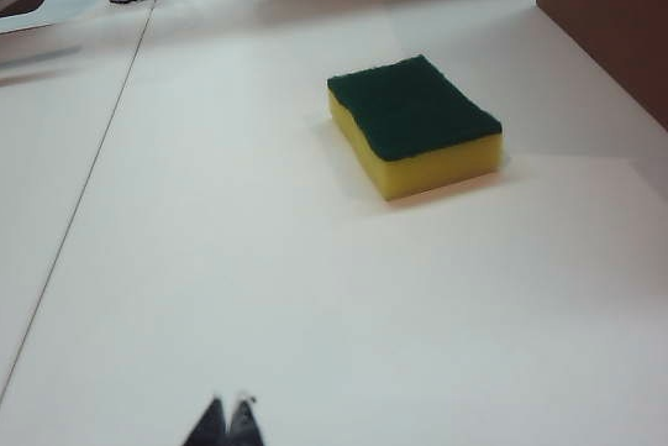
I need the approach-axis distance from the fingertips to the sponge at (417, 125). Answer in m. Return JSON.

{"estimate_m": 0.233}

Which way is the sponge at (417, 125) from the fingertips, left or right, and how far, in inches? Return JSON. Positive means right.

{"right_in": 3.3}

